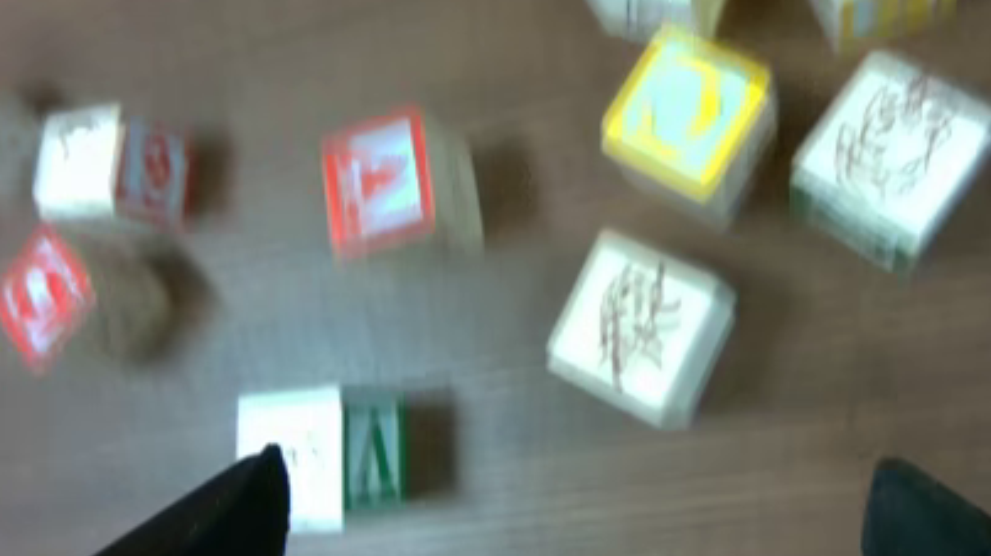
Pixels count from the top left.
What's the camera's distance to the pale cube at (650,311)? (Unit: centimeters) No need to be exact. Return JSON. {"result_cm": 17}
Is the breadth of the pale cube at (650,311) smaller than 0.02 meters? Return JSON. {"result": false}
